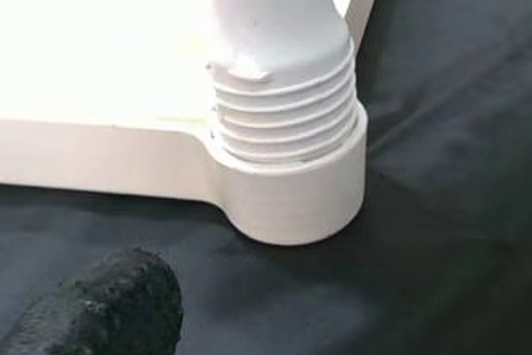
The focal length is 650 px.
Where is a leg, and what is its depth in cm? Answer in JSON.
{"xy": [285, 109], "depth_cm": 20.4}
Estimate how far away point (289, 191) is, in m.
0.223
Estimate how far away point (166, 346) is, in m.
0.093
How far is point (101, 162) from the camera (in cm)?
26.1
